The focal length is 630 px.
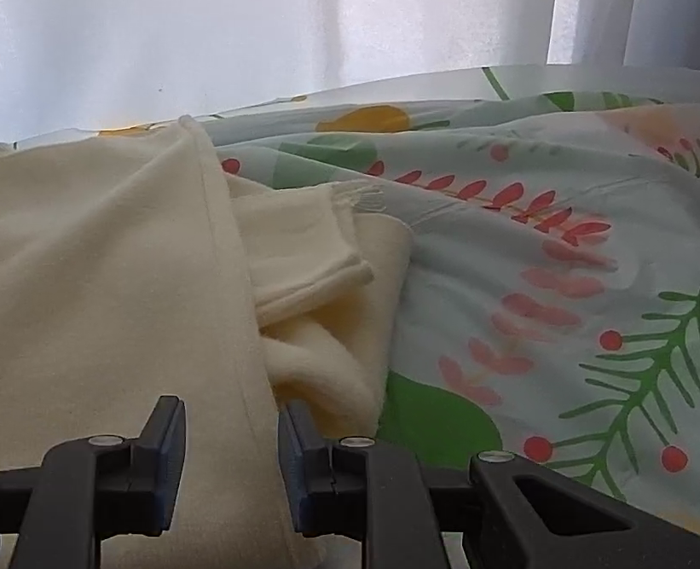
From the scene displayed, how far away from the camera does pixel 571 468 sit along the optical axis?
0.644 ft

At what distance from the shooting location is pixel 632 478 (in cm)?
18.9

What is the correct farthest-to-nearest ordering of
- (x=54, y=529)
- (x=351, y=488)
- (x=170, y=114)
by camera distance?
1. (x=170, y=114)
2. (x=351, y=488)
3. (x=54, y=529)

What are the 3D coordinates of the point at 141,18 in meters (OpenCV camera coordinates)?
(-0.136, -0.182, 0.390)

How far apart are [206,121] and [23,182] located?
6.20 inches

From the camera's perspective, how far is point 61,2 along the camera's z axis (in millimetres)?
362

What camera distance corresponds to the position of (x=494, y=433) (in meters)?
0.21

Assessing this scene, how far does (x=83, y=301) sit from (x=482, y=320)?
15.3 cm

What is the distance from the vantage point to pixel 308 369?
0.19 m

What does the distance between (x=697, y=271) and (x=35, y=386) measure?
264mm

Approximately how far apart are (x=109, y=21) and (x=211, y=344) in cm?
29.5

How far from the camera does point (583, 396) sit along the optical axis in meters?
0.22

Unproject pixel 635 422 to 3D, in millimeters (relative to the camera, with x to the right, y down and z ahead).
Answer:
(102, 48, 205)

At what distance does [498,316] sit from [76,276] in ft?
0.54

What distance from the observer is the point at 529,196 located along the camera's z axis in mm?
305

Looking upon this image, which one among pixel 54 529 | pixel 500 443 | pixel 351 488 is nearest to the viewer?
pixel 54 529

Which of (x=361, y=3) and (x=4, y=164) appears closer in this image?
(x=4, y=164)

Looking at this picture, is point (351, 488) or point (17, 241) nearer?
point (351, 488)

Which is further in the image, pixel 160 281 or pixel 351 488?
pixel 160 281

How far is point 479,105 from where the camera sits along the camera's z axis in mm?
418

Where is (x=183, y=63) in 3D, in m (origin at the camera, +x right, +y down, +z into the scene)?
(-0.114, -0.157, 0.421)

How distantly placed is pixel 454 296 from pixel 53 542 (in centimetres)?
21.5

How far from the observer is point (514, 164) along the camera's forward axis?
12.62 inches
